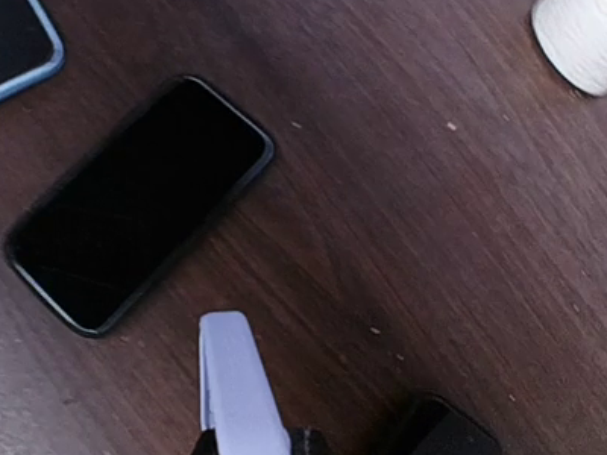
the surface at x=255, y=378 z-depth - 4 inches
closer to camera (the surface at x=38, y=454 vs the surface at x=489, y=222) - The surface at x=38, y=454
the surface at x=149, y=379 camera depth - 10 inches
